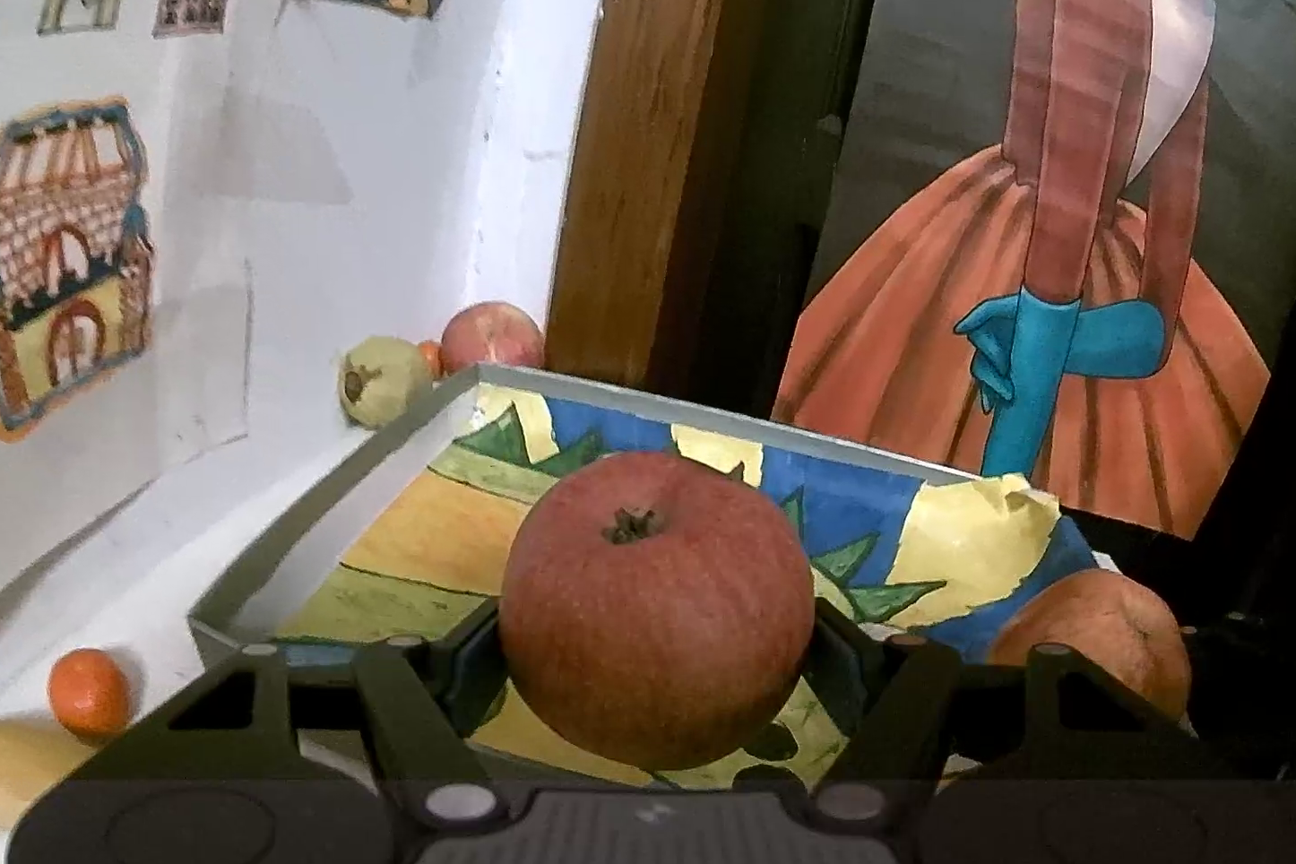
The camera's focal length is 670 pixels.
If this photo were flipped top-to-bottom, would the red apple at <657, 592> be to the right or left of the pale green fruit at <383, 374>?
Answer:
right
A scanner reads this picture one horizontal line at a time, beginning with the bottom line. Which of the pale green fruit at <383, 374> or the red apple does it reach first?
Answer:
the red apple
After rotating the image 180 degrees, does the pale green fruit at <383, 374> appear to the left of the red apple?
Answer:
no
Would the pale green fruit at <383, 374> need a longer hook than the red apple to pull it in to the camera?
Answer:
yes
